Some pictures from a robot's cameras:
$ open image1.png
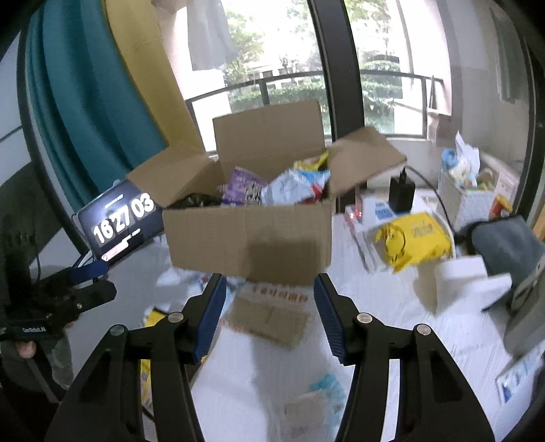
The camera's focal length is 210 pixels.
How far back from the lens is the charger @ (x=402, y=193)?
32.2 cm.
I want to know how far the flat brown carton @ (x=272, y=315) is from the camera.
26.0 cm.
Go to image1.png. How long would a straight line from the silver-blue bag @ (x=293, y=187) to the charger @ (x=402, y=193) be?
21.6 cm.
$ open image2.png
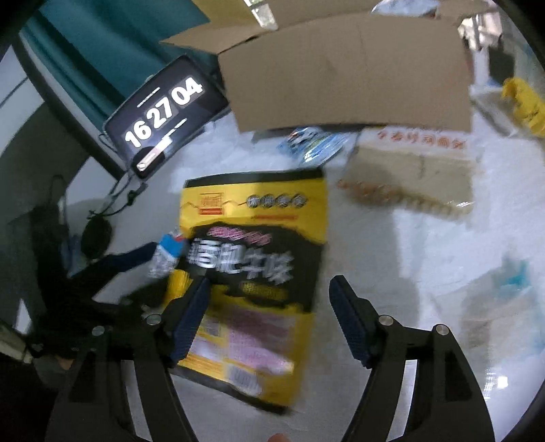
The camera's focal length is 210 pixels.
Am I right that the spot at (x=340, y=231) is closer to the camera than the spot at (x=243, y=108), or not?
Yes.
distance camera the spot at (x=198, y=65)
33.1 cm.
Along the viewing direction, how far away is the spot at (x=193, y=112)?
36.1 cm.
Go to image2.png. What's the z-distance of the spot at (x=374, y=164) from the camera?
14.4 cm.
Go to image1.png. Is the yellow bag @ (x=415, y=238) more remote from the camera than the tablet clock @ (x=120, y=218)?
No.
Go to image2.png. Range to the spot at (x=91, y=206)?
42.4 cm.
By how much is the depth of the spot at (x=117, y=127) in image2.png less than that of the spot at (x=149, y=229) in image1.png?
15.7 cm.
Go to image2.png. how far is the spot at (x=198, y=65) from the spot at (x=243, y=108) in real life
26.4 cm.
